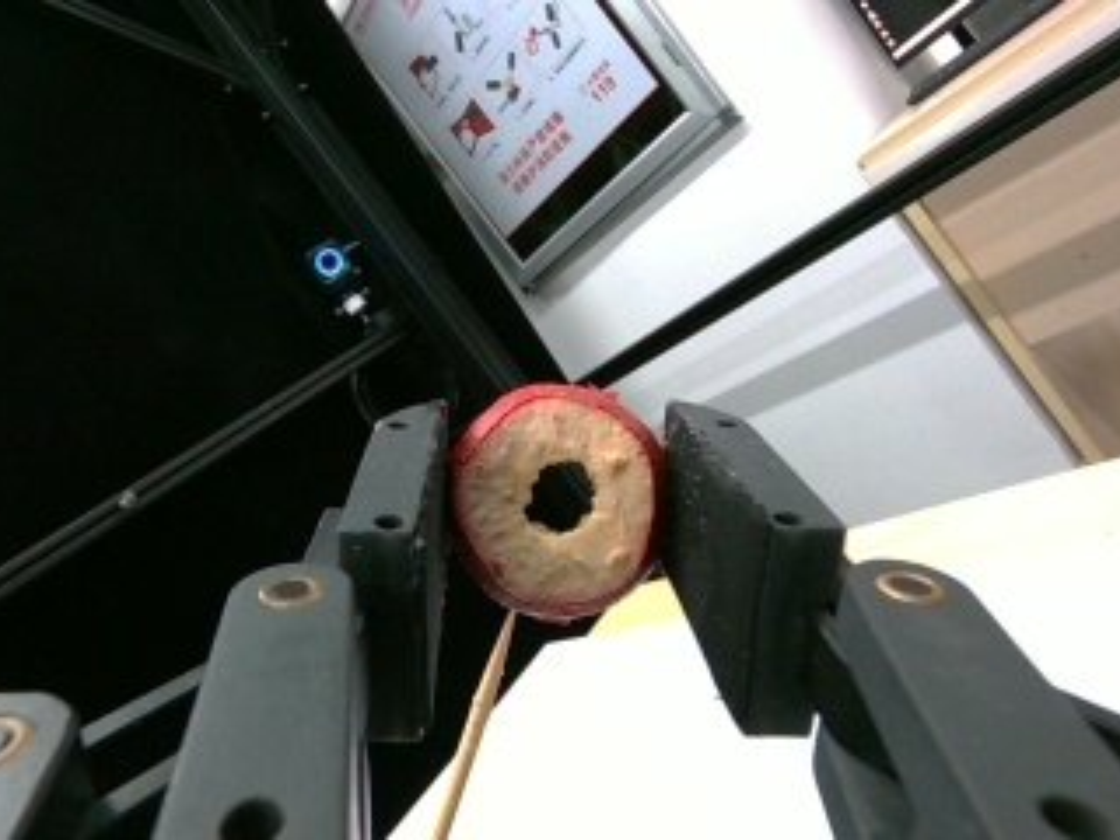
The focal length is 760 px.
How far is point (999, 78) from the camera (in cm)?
111.5
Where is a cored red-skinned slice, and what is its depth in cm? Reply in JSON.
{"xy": [554, 572], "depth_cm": 9.4}
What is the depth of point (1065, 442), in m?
1.288
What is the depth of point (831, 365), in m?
1.440
